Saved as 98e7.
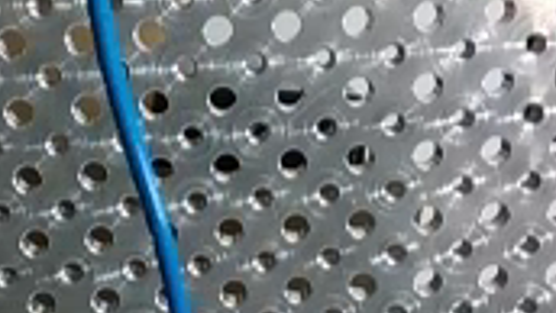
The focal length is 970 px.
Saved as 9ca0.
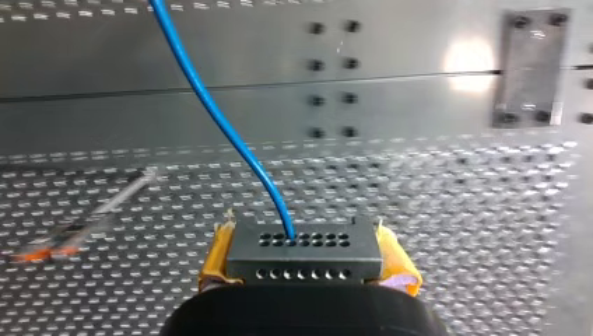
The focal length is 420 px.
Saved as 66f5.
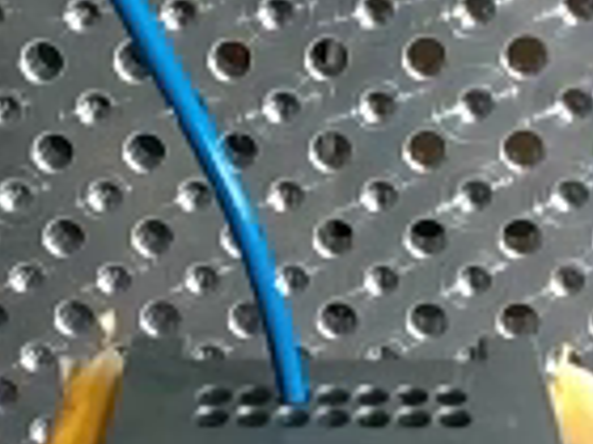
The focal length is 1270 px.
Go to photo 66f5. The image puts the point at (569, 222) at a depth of 26.9 cm.
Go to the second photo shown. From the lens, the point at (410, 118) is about 38.3 cm away.
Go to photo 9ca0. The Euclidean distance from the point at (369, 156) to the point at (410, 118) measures 5.0 cm.
